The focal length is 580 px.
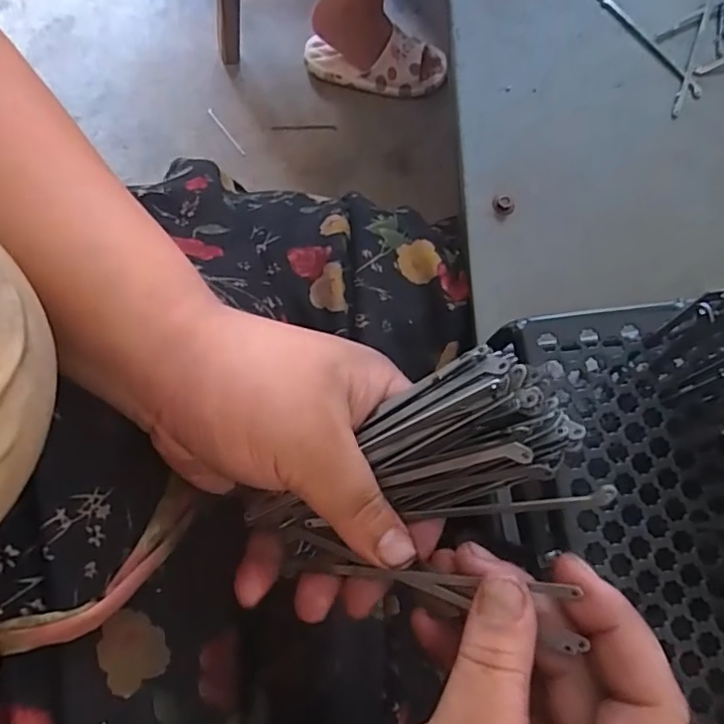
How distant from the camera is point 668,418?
23.2cm

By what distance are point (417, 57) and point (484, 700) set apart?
40.06 inches

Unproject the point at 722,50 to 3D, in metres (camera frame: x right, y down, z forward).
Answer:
(0.252, -0.218, 0.405)

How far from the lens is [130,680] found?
0.196m

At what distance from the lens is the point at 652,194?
0.369 meters

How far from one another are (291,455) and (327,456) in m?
0.012

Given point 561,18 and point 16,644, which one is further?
point 561,18

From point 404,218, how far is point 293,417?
9.33 inches

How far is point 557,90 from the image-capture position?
0.391 m

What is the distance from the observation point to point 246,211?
379 millimetres

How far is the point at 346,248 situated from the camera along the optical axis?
0.369 metres

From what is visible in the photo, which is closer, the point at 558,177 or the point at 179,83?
the point at 558,177

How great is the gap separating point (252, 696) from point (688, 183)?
38.0 cm

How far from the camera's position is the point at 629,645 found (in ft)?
0.540

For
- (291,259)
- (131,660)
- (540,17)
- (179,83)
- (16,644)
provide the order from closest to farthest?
(16,644), (131,660), (291,259), (540,17), (179,83)

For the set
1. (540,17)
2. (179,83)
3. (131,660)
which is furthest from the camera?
(179,83)

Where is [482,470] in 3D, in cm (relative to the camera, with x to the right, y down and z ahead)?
(4.2, 3.8, 20.1)

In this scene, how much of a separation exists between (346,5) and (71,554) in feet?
3.188

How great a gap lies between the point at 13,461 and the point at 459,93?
1.129 feet

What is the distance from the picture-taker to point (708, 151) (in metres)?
0.381

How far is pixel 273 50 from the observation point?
3.144ft

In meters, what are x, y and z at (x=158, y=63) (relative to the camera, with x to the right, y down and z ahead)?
(-0.344, -0.506, 0.979)
